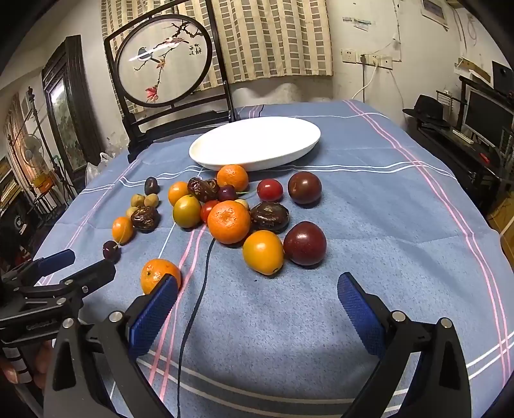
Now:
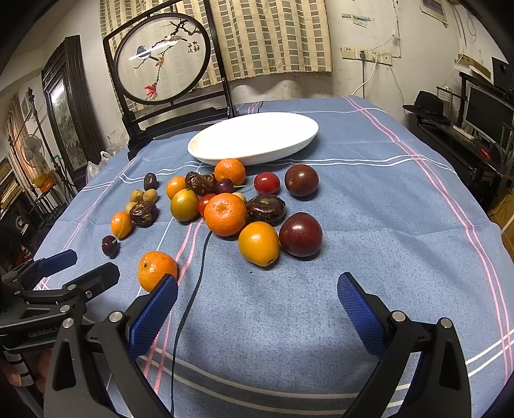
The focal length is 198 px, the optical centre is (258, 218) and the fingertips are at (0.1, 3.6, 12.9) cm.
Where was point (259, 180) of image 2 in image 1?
[262, 187]
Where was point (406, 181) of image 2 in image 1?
[408, 188]
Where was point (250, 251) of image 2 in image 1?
[255, 260]
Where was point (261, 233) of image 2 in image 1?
[266, 242]
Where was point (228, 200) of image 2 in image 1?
[232, 208]
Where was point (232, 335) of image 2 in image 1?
[237, 343]
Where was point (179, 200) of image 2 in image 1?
[181, 206]
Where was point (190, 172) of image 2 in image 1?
[192, 178]
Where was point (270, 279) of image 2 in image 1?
[274, 287]
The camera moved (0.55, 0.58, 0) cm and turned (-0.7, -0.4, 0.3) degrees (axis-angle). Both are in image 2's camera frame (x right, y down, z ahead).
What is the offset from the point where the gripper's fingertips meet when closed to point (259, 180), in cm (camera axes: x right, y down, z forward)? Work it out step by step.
Match in image 1: (262, 187)
Lens distortion: small
Corrected for the turn = (262, 187) rotated by (0.7, 0.4, -0.3) degrees = (263, 184)
Shift in x = 263 − 259 = 4 px, too small to triangulate
Depth ≈ 24.2 cm
Right of the camera = (x − centre x) × depth ÷ focal length = (259 − 258) × 24.2 ÷ 198 = 0.1 cm
Down from the camera = (y − centre y) × depth ÷ focal length = (180 − 218) × 24.2 ÷ 198 = -4.6 cm
Offset = (right, down, depth) − fingertips = (0.1, -4.6, 24.2) − (0.1, 3.6, 12.9) = (0.0, -8.2, 11.3) cm
Would closing now pinch that exact spot? no
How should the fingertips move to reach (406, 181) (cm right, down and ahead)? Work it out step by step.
Match in image 1: (408, 188)
Lens distortion: too large to triangulate
Depth ≈ 22.3 cm
Right of the camera ≈ 21.5 cm
Down from the camera ≈ -5.4 cm
Offset = (right, down, depth) − fingertips = (21.5, -5.4, 22.3) − (0.1, 3.6, 12.9) = (21.4, -9.0, 9.4) cm
Would closing now pinch that exact spot? no
